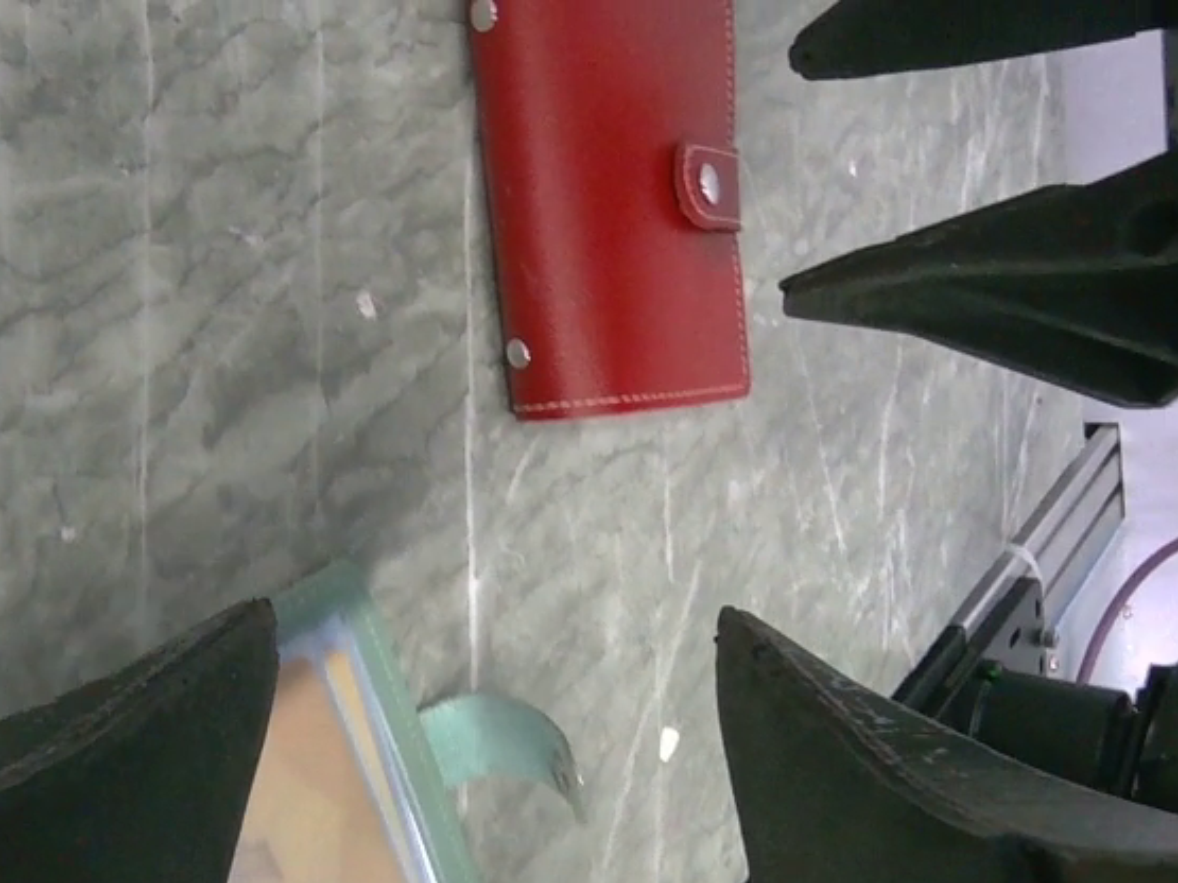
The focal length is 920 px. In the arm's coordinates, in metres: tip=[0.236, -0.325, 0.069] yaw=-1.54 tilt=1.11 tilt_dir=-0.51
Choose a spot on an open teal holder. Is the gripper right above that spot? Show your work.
Open teal holder: pixel (355, 850)
Spot straight below the gripper: (319, 598)
Error right in the image: about 0.007 m
Error up in the image: about -0.053 m
Image right, in the arm's axes = (cos(yaw), sin(yaw)) = (cos(-1.54), sin(-1.54)) = (0.031, -1.000)
Image up, in the arm's axes = (-sin(yaw), cos(yaw)) = (1.000, 0.031)
Move = error right * image right + error up * image up = 0.007 * (0.031, -1.000) + (-0.053) * (1.000, 0.031) = (-0.053, -0.009) m
Target = tip + move = (0.236, -0.325) + (-0.053, -0.009) = (0.183, -0.334) m
Length of the move = sqrt((-0.053)^2 + (-0.009)^2) = 0.054 m
Lined up (within 0.02 m)? 0.054 >= 0.02, so no
